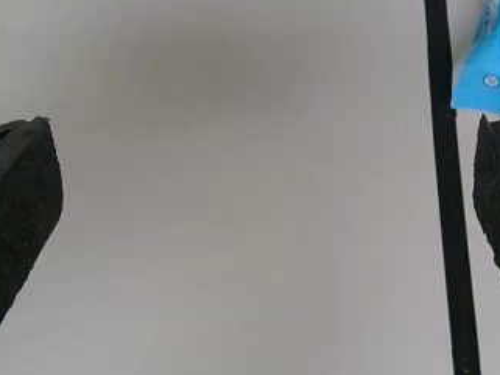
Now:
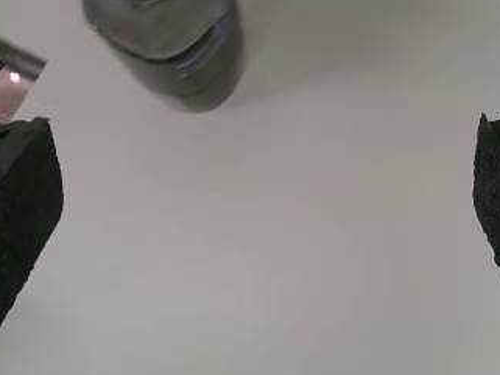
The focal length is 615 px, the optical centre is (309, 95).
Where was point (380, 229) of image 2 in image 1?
[248, 236]
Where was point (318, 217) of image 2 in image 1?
[192, 248]
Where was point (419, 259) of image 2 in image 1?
[288, 247]
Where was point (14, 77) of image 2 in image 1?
out of view
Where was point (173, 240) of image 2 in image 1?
[72, 320]
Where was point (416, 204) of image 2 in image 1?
[270, 204]
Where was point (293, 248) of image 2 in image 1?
[179, 282]
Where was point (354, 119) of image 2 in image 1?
[195, 156]
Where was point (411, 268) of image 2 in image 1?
[285, 257]
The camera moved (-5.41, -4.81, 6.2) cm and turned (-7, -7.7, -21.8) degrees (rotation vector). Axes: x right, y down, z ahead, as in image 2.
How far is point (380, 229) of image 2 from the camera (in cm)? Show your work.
Same point in image 1: (248, 236)
Lens distortion: small
With the camera's turn undone = (248, 236) rotated by (7, 7.7, 21.8) degrees = (297, 143)
Parallax in y = 143 - 229 = -86 px
Pixels from centre = 143 - 95 = 48 px
Depth = (focal length * move down - pixels from centre * move ahead) / parallax = (615 * (-4.81) - 48 * 6.2) / (-86) = (-2958.15 - 297.6) / (-86) = -3255.75 / (-86) = 37.9 cm
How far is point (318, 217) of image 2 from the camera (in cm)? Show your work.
Same point in image 1: (192, 248)
Lens distortion: small
With the camera's turn undone = (192, 248) rotated by (7, 7.7, 21.8) degrees = (243, 133)
Parallax in y = 133 - 217 = -84 px
Pixels from centre = 133 - 95 = 38 px
Depth = (focal length * move down - pixels from centre * move ahead) / parallax = (615 * (-4.81) - 38 * 6.2) / (-84) = (-2958.15 - 235.6) / (-84) = -3193.75 / (-84) = 38.0 cm
